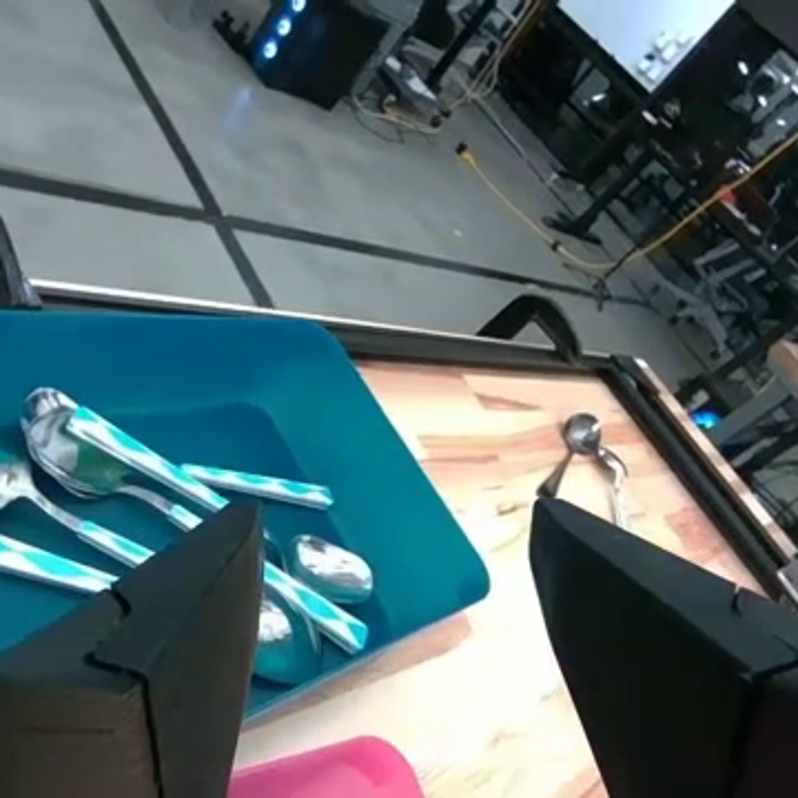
The blue tray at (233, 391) is on the left or the right of the end effector?
Answer:
Left
Determine if the end effector, advanced 16 centimeters along its pointing direction, would still be short of the blue tray. Write 1 for yes and 0 for no.
Answer:
1
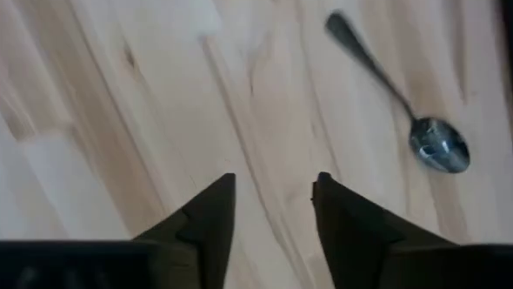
The spoon is on the left or the right of the end effector?
Answer:
Right
Determine if the end effector, advanced 27 centimeters along its pointing direction, would still be short of the spoon. Write 1 for yes and 0 for no.
Answer:
0
